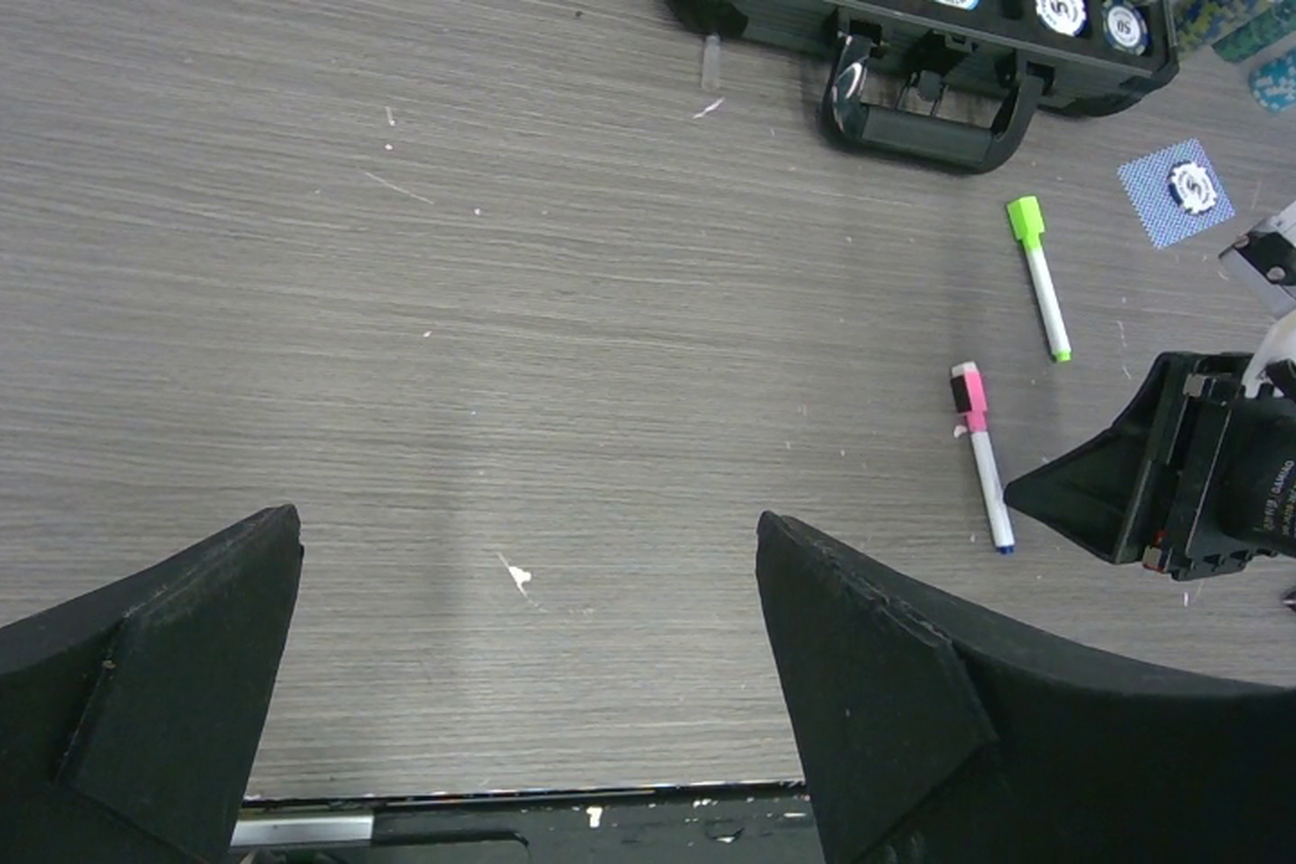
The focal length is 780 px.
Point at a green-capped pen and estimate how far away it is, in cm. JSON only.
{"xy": [1041, 279], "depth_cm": 48.5}
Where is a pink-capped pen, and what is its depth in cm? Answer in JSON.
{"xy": [980, 454], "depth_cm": 45.0}
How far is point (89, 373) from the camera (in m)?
0.347
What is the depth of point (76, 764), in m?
0.077
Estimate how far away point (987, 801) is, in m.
0.074
